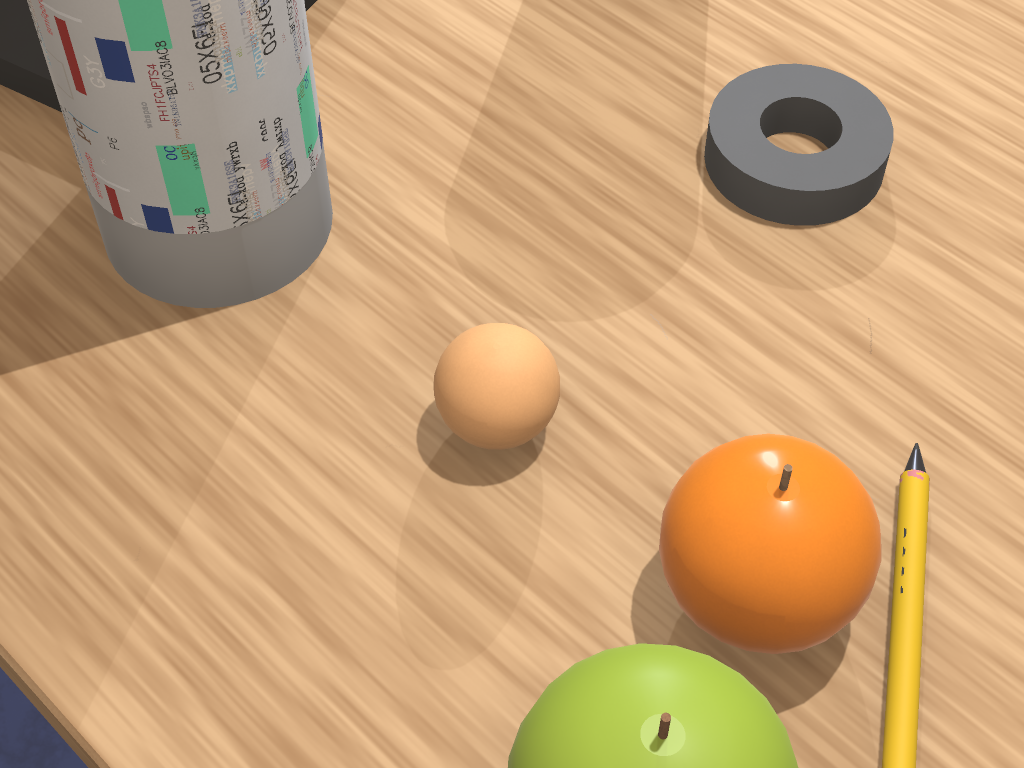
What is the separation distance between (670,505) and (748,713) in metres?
0.08

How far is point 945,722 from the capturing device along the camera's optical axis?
18.32 inches

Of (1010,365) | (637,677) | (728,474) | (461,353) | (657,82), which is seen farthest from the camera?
(657,82)

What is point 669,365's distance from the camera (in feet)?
1.80

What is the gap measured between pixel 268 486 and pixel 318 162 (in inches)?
4.80

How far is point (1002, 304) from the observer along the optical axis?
0.57 metres

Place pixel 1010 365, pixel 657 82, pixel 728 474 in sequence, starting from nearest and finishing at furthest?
pixel 728 474 → pixel 1010 365 → pixel 657 82

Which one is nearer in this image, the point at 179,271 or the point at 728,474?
the point at 728,474

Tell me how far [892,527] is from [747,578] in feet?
0.30

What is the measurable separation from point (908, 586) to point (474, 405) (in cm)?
14.9

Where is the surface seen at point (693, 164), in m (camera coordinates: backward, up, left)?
(-0.610, 0.087, -0.072)

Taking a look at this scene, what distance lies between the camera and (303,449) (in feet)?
1.73

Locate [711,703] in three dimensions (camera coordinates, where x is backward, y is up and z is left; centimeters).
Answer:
(-39.2, -8.2, -5.1)

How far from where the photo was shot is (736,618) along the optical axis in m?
0.44

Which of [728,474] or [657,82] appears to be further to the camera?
[657,82]

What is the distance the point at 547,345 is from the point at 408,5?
19.9 cm

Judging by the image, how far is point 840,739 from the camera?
46.2 centimetres

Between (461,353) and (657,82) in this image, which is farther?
(657,82)

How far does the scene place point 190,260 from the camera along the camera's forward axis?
0.54 meters

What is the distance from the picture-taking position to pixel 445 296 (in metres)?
0.57

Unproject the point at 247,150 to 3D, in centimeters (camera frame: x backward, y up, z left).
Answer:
(-51.2, 7.8, 8.8)

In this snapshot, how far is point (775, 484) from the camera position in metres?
0.44

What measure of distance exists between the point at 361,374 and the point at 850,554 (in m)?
0.19
